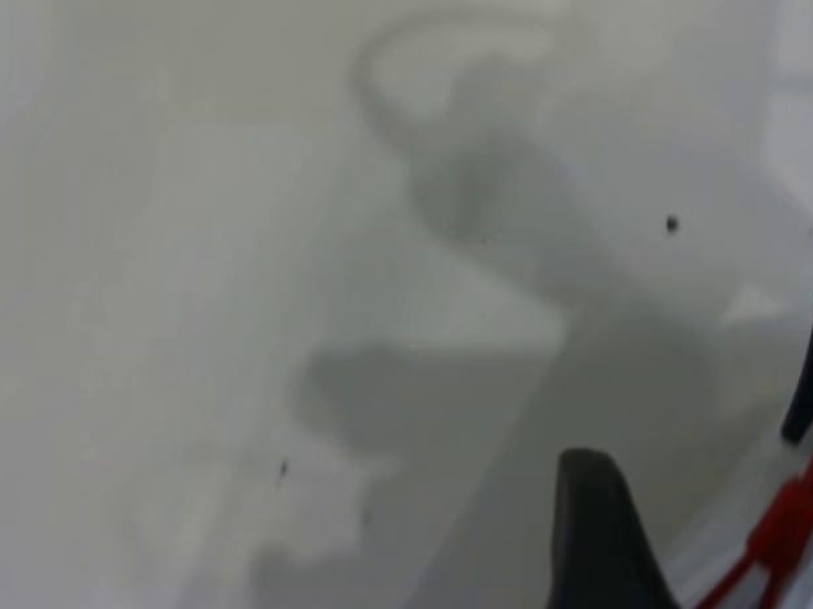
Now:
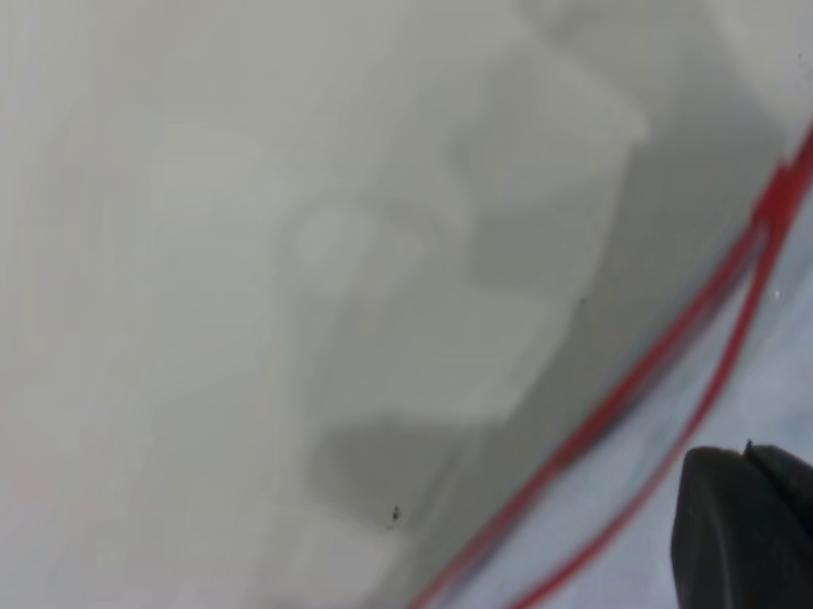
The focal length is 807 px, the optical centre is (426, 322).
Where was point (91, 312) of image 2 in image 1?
out of view
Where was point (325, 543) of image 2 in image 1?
[210, 491]
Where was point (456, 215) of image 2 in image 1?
[348, 145]
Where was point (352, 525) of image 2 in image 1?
[237, 472]
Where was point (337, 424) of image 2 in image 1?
[222, 369]
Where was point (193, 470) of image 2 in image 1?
[68, 418]
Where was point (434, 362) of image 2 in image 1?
[324, 303]
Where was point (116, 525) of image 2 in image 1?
out of view
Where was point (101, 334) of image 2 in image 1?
out of view
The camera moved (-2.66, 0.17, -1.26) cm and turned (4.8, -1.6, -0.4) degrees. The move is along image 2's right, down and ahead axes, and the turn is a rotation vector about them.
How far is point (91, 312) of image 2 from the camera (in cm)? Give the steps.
In image 1: out of view, so can't triangulate
Depth by eye ≈ 26.2 cm
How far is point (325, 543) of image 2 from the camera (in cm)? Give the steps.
In image 1: (210, 491)
Lens distortion: small
With the camera's turn undone = (210, 491) rotated by (-4.8, 1.6, 0.4) degrees = (228, 560)
Parallax in x = 228 - 325 = -97 px
Pixels from centre = 228 - 426 = -198 px
Depth = (focal length · move right - pixels from centre · move ahead) / parallax = (807 · (-2.66) - (-198) · (-1.26)) / (-97) = (-2146.62 - 249.48) / (-97) = -2396.1 / (-97) = 24.7 cm
